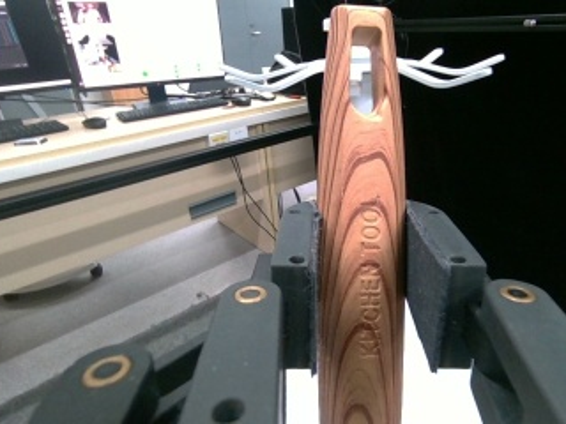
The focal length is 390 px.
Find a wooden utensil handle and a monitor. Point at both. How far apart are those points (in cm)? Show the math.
Wooden utensil handle: at (361, 124), depth ≈ 9.9 cm
Monitor: at (138, 34), depth ≈ 162.8 cm
Gap across the image ≈ 107.8 cm
Depth gap = 162.8 − 9.9 = 152.9 cm
Straight-line distance = √(gap across the image² + depth gap²) = √(107.8² + 152.9²) = 187.1 cm
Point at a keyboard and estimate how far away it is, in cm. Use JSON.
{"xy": [170, 108], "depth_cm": 167.3}
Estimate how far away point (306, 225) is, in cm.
9.6
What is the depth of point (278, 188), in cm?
186.3
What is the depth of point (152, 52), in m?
1.683
